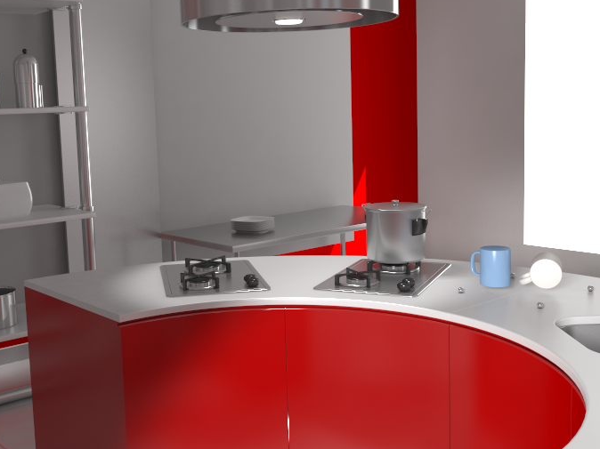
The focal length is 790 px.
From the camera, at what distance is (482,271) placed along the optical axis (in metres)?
2.18

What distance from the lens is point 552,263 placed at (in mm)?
2113

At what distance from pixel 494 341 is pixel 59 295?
123cm

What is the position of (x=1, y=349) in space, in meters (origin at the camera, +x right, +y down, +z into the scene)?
(-1.69, 0.71, 4.38)

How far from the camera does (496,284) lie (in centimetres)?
216

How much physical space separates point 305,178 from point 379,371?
340 cm

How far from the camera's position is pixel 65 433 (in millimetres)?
2361

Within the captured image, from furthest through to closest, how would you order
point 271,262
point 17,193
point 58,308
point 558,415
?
point 17,193 > point 271,262 > point 58,308 > point 558,415

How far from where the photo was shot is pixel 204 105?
482 centimetres

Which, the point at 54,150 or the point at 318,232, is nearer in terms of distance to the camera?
the point at 54,150

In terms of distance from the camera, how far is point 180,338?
6.99 ft

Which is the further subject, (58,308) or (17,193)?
(17,193)

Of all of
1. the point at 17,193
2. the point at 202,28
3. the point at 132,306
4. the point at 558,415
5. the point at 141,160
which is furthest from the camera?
the point at 141,160

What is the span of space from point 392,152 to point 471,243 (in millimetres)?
963

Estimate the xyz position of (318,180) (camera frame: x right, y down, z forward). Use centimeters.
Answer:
(13, -31, 554)

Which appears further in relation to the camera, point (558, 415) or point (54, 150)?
point (54, 150)

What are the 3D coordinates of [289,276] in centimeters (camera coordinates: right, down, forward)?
(-3, 16, 245)

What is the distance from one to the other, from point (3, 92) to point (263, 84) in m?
1.76

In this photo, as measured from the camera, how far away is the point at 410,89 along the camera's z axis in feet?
21.6

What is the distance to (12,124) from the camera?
4.01 m

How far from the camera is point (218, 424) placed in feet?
7.23

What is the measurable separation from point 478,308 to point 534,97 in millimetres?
4332

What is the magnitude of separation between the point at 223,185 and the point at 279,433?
290cm
